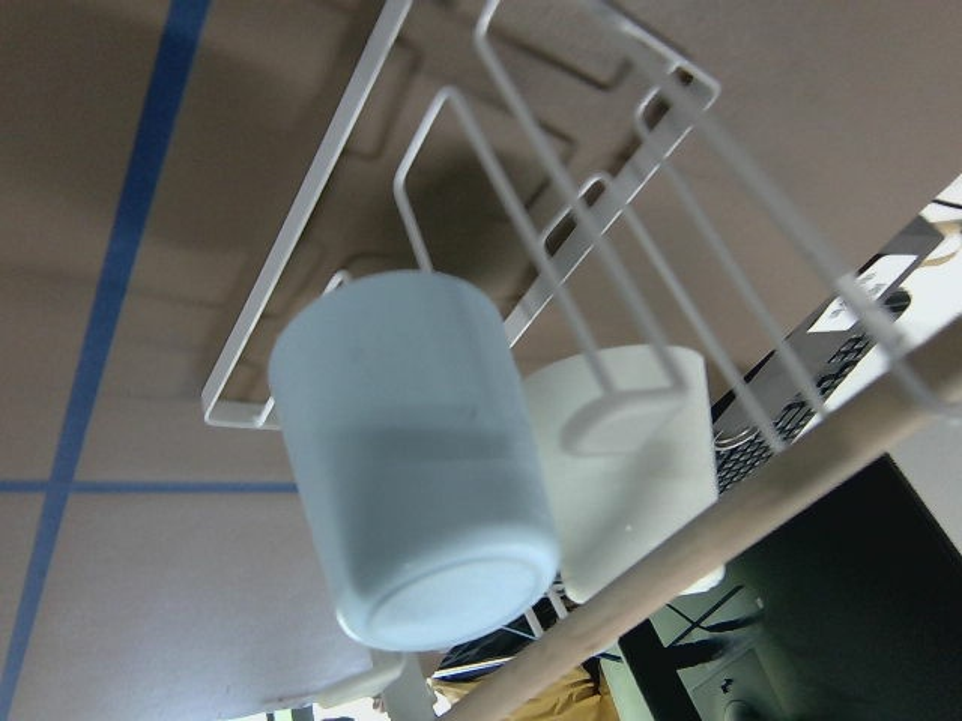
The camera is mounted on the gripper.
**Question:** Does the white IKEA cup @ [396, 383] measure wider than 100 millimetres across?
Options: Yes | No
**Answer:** No

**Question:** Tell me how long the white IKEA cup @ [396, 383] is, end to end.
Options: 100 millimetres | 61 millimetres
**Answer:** 100 millimetres

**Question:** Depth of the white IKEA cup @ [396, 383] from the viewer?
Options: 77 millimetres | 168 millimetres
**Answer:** 168 millimetres

